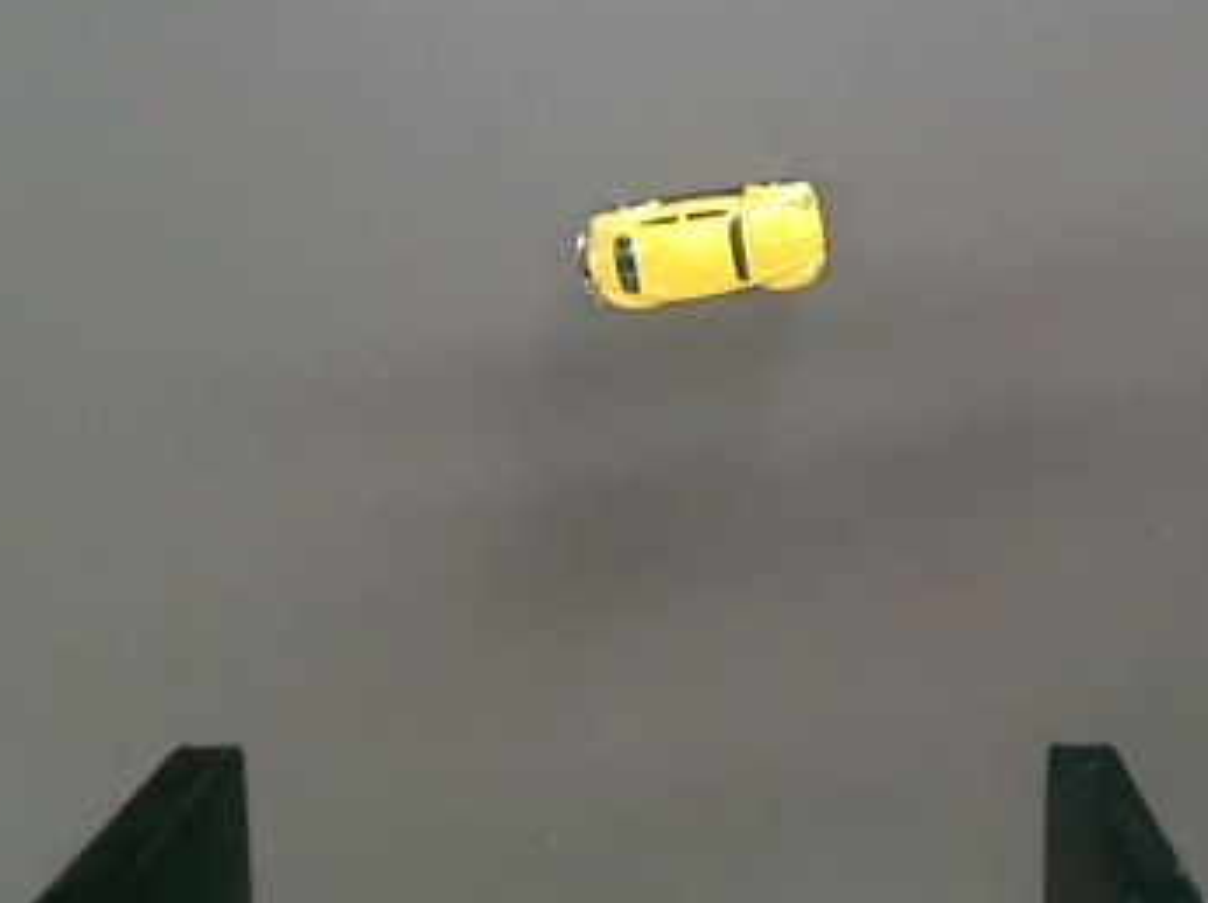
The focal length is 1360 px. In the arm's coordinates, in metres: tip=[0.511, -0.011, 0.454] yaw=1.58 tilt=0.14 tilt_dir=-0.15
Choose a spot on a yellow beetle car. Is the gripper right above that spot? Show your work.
Yellow beetle car: pixel (660, 253)
Spot straight below the gripper: (735, 160)
Gap right in the image ≈ -0.032 m
Gap up in the image ≈ -0.036 m
Image right, in the arm's axes = (cos(yaw), sin(yaw)) = (cos(1.58), sin(1.58)) = (-0.009, 1.000)
Image up, in the arm's axes = (-sin(yaw), cos(yaw)) = (-1.000, -0.009)
Move = gap right × image right + gap up × image up = -0.032 × (-0.009, 1.000) + (-0.036) × (-1.000, -0.009) = (0.036, -0.032) m
New position = tip + move = (0.511, -0.011) + (0.036, -0.032) = (0.547, -0.043) m
Distance to move = √(0.036² + (-0.032)²) = 0.048 m
Lined up (within 0.02 m)? 0.048 ≥ 0.02, so no
